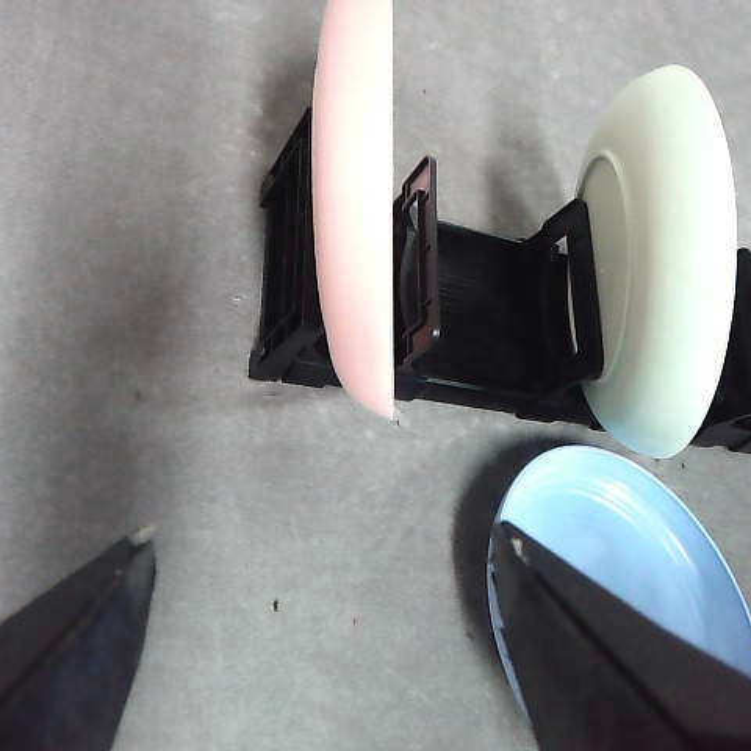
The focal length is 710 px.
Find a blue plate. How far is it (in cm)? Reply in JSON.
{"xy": [626, 548], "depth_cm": 43.9}
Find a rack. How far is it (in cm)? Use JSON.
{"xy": [485, 313], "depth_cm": 44.5}
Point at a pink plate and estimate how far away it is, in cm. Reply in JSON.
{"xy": [352, 205], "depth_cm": 23.8}
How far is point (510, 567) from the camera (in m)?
0.109
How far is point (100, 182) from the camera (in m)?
0.386
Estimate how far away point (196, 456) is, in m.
0.360
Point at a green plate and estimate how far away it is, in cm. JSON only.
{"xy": [657, 252], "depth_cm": 30.1}
